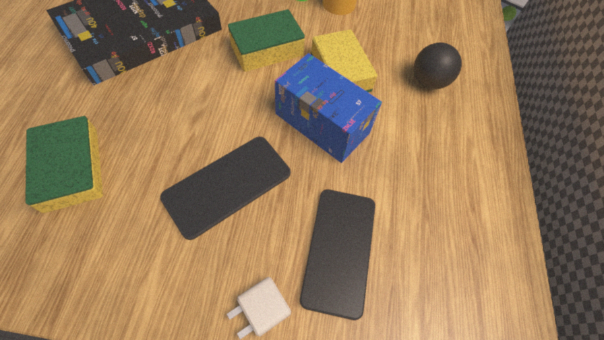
The depth at pixel (123, 18) is 21 in.
In this photo, of pixel (37, 173) and the book @ (130, 31), the one closer to the camera is pixel (37, 173).
Along the camera's viewing axis, the phone @ (224, 187) is 17 in out.
The depth of the ball @ (437, 65) exceeds that of the plug @ (261, 307) by 5 in.
Relative to the camera, pixel (237, 226) sits at a depth of 16 in.
Pixel (500, 208) has a depth from the camera of 17 in.
Pixel (22, 125) and pixel (357, 318) differ in depth, and the closer of them is pixel (357, 318).
